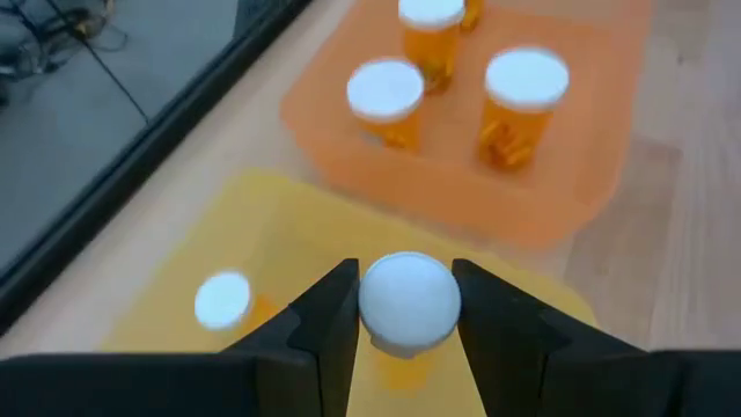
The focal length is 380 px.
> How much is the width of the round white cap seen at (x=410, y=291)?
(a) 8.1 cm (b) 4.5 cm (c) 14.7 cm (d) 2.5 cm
(d)
